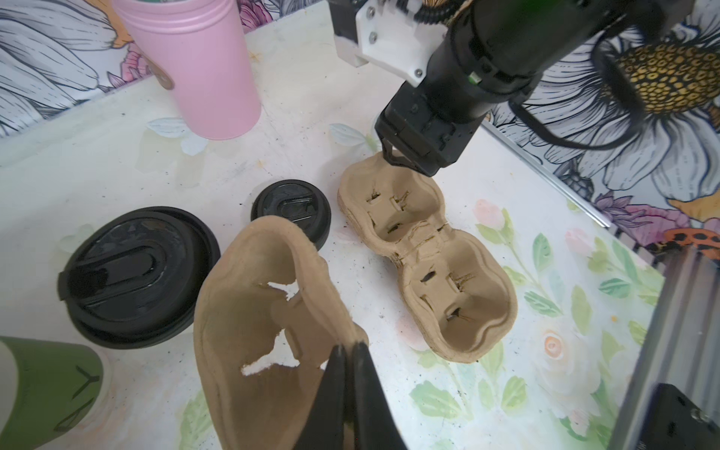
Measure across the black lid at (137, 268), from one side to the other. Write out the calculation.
Physical size: about 8.2 cm
Opposite edges: (113, 220), (173, 336)
Apparent size = sqrt((173 - 113)^2 + (336 - 220)^2) = 131 px
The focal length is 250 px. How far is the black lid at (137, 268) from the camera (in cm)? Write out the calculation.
Distance from the camera = focal length * physical size / apparent size = 250 * 8.2 / 131 = 15.6 cm
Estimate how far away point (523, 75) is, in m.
0.14
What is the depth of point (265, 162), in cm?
34.1
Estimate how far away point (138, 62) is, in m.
0.38
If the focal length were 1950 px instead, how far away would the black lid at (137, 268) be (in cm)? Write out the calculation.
Distance from the camera = focal length * physical size / apparent size = 1950 * 8.2 / 131 = 122.1 cm
